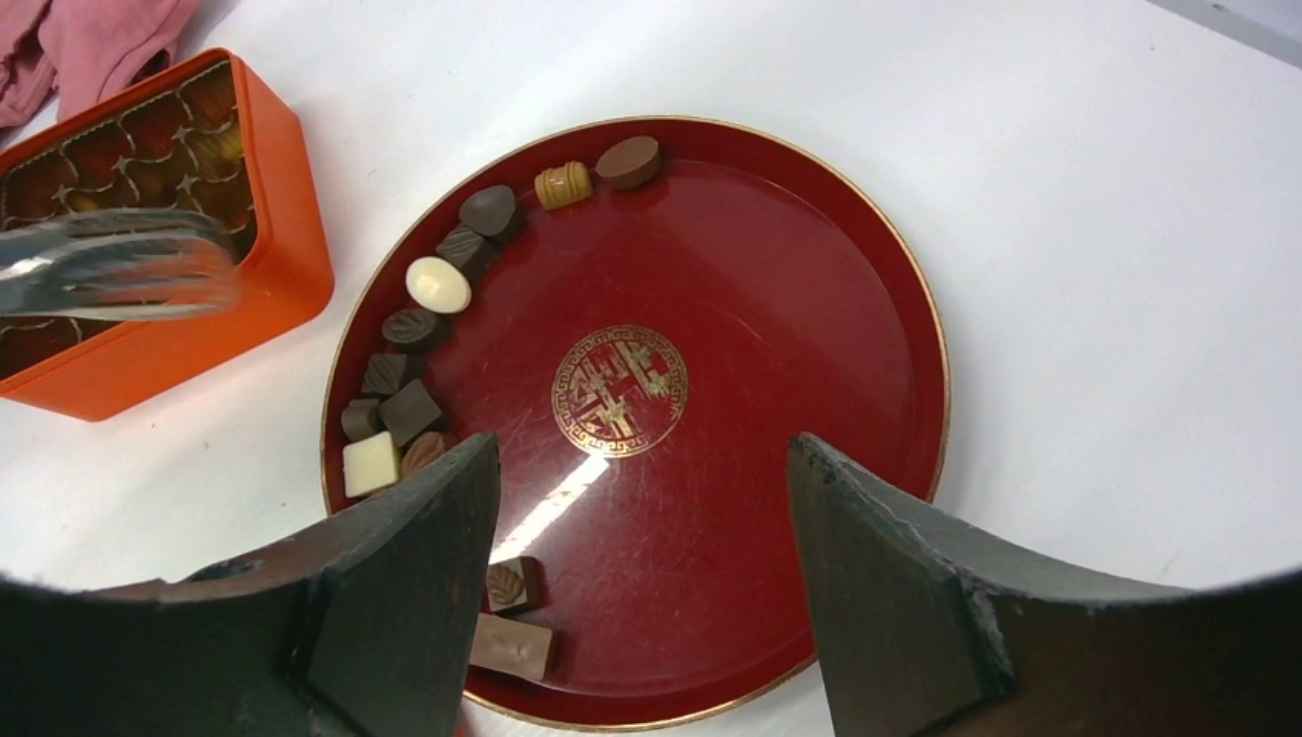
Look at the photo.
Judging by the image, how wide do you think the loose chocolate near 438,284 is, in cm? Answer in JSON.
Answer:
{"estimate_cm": 2.7}
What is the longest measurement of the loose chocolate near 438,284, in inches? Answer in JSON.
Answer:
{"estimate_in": 1.6}
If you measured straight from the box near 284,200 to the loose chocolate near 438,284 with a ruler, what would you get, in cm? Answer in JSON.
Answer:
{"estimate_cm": 11.6}
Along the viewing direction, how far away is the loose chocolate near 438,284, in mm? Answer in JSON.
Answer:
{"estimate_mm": 358}
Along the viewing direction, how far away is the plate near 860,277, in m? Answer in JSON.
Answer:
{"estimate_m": 0.324}
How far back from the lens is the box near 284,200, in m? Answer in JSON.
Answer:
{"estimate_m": 0.386}
